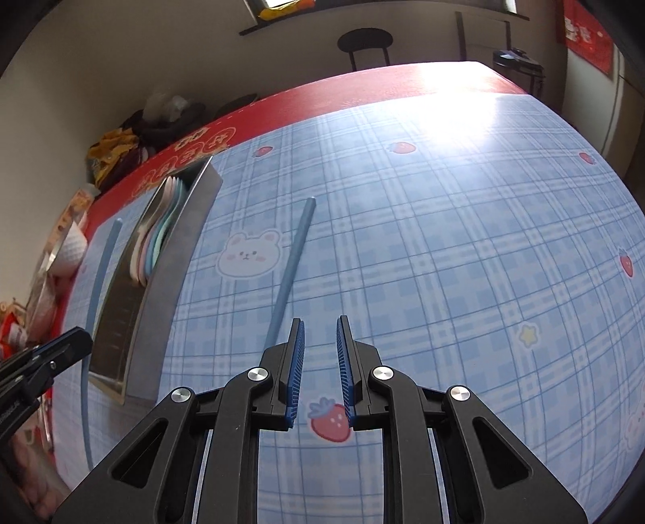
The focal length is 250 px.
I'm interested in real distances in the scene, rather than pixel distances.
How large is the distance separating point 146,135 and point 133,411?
3.595ft

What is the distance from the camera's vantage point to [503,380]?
0.346 feet

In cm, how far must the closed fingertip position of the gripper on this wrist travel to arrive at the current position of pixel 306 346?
3.2

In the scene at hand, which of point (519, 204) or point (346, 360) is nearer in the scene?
point (346, 360)

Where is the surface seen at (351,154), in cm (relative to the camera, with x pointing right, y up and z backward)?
(3.6, 12.1, -24.5)

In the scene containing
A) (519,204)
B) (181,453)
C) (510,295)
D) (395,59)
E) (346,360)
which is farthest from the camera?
(395,59)

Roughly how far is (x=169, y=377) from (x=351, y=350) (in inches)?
6.82

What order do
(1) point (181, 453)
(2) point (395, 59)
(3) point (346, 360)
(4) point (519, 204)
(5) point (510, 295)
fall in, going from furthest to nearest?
(2) point (395, 59), (4) point (519, 204), (5) point (510, 295), (3) point (346, 360), (1) point (181, 453)

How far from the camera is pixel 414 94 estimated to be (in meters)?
0.291

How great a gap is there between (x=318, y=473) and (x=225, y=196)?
286 mm

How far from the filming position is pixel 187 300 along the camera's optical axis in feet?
0.686

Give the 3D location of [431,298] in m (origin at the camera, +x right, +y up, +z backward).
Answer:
(0.073, -0.020, -0.147)

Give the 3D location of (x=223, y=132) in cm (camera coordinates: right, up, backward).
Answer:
(-18.2, 25.9, -40.4)

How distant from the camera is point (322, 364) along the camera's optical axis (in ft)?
0.483

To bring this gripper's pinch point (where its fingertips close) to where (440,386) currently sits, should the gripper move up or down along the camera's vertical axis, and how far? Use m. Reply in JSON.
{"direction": "down", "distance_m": 0.031}

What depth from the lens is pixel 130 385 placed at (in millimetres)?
136

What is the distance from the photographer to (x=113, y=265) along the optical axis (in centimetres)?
30.4

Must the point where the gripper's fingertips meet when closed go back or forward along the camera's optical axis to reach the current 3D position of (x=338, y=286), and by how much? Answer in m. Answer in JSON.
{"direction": "forward", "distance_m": 0.042}

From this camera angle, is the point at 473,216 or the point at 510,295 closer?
the point at 510,295

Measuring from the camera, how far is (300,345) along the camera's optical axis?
0.100 m

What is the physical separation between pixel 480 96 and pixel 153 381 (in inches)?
21.38

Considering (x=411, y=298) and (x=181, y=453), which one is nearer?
(x=181, y=453)

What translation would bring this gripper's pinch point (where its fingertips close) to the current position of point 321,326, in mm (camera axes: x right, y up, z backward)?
(1, -2, -31)

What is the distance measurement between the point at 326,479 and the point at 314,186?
0.241 metres

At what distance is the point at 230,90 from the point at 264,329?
4.091ft

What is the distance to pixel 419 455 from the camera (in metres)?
0.045

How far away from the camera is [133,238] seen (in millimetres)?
237
